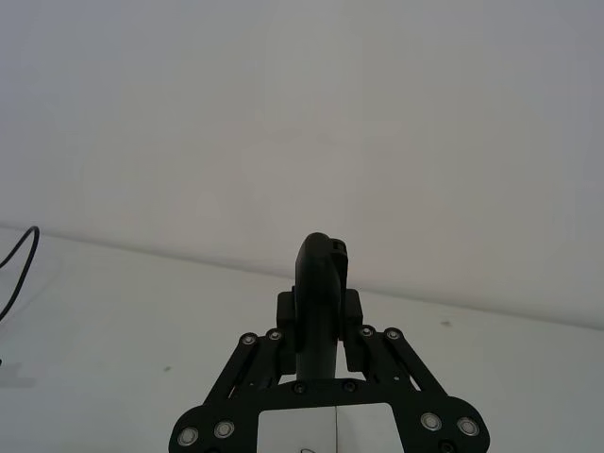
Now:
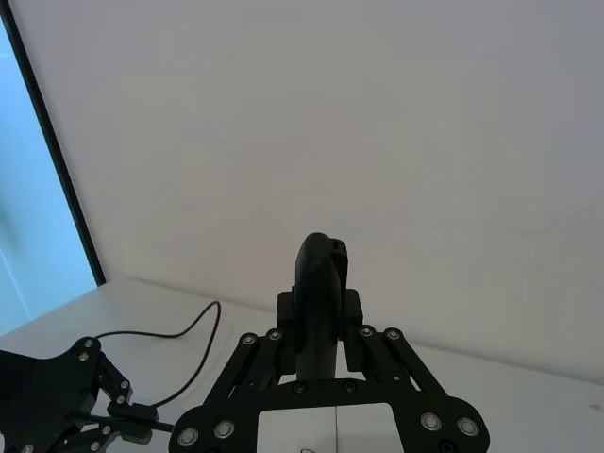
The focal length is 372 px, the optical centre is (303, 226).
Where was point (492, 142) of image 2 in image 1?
[377, 58]
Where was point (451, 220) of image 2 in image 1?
[333, 142]
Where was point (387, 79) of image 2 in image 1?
out of view
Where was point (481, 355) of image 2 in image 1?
[354, 285]
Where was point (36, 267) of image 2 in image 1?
out of view
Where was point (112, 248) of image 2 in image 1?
out of view
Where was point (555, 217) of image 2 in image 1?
[428, 143]
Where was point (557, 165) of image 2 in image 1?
[434, 88]
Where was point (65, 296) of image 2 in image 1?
out of view
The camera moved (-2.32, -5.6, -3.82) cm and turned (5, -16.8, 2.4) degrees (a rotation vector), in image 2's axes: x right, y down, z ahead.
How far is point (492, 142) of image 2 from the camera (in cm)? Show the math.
In image 1: (377, 58)
Lens distortion: small
Corrected for the turn = (377, 58) rotated by (-5, 16.8, -2.4) degrees = (488, 75)
Shift in y = 75 - 142 = -67 px
Pixels from centre = 75 - 226 = -151 px
Depth = (focal length · move down - pixels from centre · move ahead) / shift = (372 · (-5.6) - (-151) · (-3.82)) / (-67) = (-2083.2 - 576.82) / (-67) = -2660.02 / (-67) = 39.7 cm
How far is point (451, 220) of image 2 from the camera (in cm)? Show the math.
In image 1: (333, 142)
Lens distortion: small
Corrected for the turn = (333, 142) rotated by (-5, 16.8, -2.4) degrees = (444, 168)
Shift in y = 168 - 220 = -52 px
Pixels from centre = 168 - 226 = -58 px
Depth = (focal length · move down - pixels from centre · move ahead) / shift = (372 · (-5.6) - (-58) · (-3.82)) / (-52) = (-2083.2 - 221.56) / (-52) = -2304.76 / (-52) = 44.3 cm
